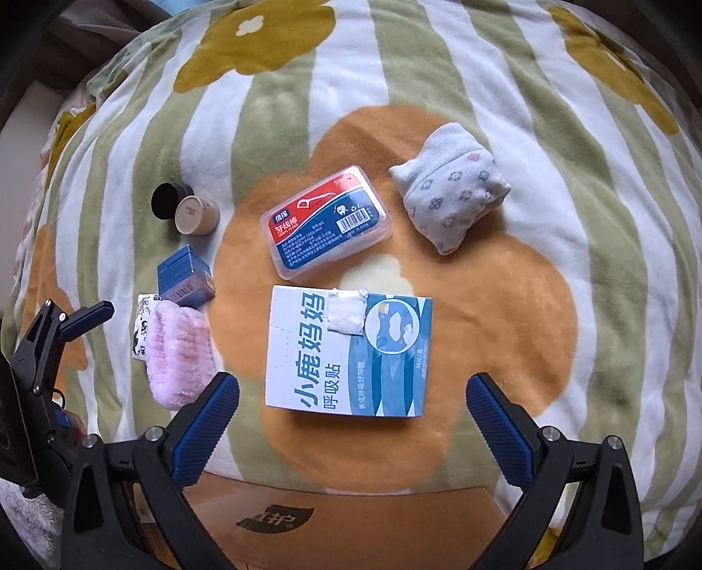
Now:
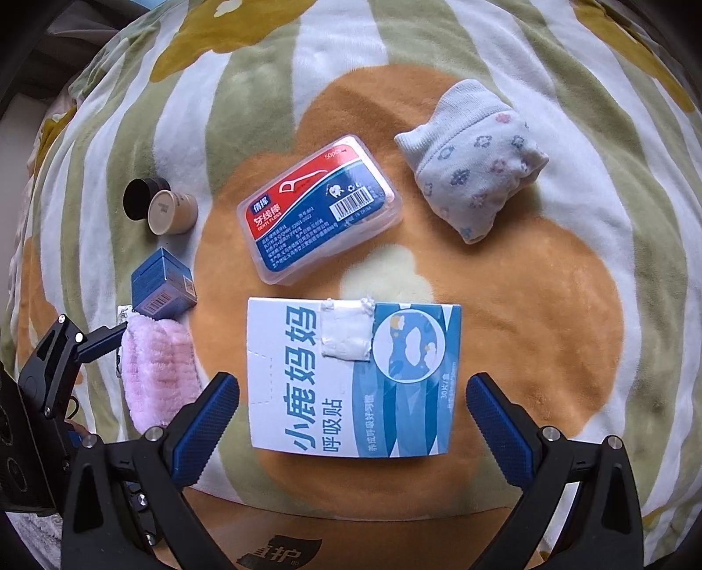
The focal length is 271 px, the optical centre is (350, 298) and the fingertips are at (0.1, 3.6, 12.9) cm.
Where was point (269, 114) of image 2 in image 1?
[288, 140]
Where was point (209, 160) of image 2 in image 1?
[233, 174]
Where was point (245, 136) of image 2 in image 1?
[267, 156]
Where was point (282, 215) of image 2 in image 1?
[299, 226]
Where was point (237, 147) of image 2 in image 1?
[259, 165]
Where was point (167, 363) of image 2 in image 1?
[190, 342]
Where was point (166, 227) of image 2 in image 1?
[192, 228]
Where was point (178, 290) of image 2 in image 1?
[202, 282]
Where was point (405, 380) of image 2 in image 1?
[388, 352]
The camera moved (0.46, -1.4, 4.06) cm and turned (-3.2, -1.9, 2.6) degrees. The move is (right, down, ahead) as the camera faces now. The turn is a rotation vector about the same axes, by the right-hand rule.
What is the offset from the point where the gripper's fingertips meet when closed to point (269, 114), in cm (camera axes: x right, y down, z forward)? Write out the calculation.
In image 1: (288, 140)
Lens distortion: too large to triangulate
Depth by eye ≈ 15.4 cm
Right of the camera ≈ -5.8 cm
Down from the camera ≈ -13.2 cm
From the fingertips = (right, down, depth) - fingertips = (-5.8, -13.2, 15.4) - (0.1, 3.6, 12.9) = (-5.9, -16.8, 2.5) cm
Between the fingers? no
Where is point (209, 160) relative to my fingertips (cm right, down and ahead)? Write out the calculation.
In image 1: (233, 174)
Lens distortion: too large to triangulate
Depth by eye ≈ 17.2 cm
Right of the camera ≈ -11.2 cm
Down from the camera ≈ -11.0 cm
From the fingertips = (right, down, depth) - fingertips = (-11.2, -11.0, 17.2) - (0.1, 3.6, 12.9) = (-11.3, -14.6, 4.3) cm
Between the fingers? no
